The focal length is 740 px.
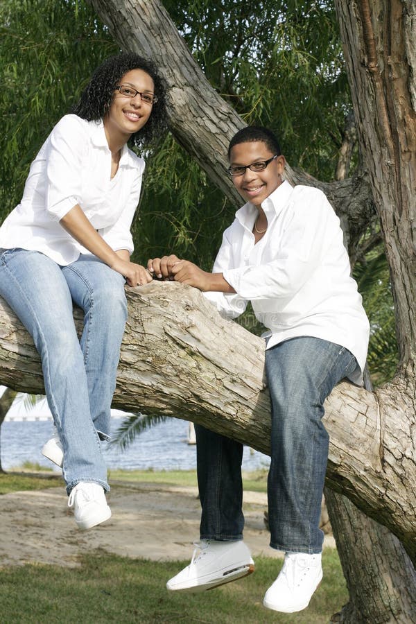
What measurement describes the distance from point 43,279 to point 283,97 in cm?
349

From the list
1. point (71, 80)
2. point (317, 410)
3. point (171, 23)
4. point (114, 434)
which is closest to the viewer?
point (317, 410)

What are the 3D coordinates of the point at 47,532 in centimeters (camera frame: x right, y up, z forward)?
(-194, -265, 888)

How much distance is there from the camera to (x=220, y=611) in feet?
22.3

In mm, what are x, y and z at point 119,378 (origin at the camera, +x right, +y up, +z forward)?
(-336, -254, 2795)

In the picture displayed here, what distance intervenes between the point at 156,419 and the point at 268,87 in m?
5.90

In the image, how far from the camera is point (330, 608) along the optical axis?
282 inches

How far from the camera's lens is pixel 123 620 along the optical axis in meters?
6.20

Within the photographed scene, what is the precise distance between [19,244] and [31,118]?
11.3 feet

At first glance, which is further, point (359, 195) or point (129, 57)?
point (359, 195)

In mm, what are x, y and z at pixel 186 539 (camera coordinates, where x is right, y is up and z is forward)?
(-271, -2922, 9445)

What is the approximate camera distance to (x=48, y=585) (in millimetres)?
6746

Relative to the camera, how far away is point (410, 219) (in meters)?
3.26

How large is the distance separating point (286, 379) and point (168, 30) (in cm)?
262

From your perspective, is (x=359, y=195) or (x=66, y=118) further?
(x=359, y=195)

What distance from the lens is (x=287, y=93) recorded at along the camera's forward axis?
5.67 meters

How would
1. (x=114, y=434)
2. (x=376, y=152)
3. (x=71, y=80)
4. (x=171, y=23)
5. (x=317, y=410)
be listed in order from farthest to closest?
(x=114, y=434), (x=71, y=80), (x=171, y=23), (x=376, y=152), (x=317, y=410)

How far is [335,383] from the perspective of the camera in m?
2.88

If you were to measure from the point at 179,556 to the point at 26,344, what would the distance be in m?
6.52

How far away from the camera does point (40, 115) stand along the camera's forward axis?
19.5ft

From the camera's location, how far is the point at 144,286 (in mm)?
2816

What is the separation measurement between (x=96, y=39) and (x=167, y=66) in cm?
157
